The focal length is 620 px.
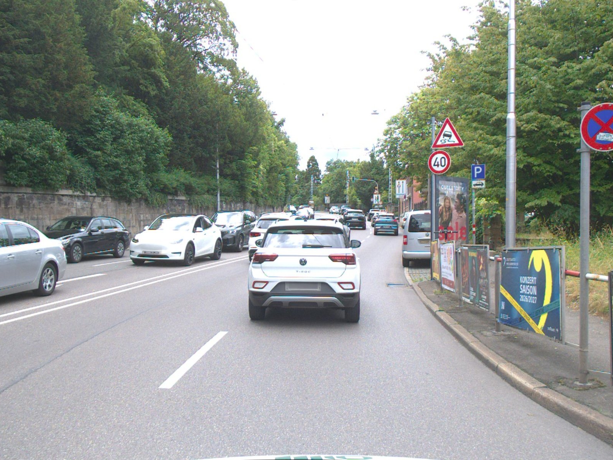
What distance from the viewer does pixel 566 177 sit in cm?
2044

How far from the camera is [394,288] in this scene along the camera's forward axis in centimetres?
1497

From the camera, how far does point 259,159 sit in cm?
5643

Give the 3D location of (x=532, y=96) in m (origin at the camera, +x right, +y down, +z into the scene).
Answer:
(6.79, -3.82, 18.74)

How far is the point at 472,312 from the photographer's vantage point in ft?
32.8

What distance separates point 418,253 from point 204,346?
1377 centimetres

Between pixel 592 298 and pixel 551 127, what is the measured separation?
33.7 ft

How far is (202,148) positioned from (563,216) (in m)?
29.0

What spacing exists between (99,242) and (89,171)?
22.1 ft

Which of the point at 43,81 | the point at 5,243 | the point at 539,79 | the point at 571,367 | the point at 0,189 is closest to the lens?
the point at 571,367

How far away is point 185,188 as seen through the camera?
126ft

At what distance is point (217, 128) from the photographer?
43.5 meters

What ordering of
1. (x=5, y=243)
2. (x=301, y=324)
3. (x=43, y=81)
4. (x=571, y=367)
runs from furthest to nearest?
1. (x=43, y=81)
2. (x=5, y=243)
3. (x=301, y=324)
4. (x=571, y=367)

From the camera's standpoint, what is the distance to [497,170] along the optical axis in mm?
21474

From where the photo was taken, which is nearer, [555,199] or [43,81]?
[555,199]

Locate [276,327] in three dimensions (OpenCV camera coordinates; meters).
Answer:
(-0.45, 1.38, 9.20)

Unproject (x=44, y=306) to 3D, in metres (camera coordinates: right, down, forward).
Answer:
(-4.61, 1.29, 10.79)

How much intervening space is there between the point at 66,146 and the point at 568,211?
18.5 meters

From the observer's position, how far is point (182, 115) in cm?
3721

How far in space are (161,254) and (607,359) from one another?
14802 millimetres

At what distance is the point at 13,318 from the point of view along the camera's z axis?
9526 millimetres

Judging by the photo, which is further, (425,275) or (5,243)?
(425,275)

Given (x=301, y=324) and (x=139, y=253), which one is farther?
(x=139, y=253)
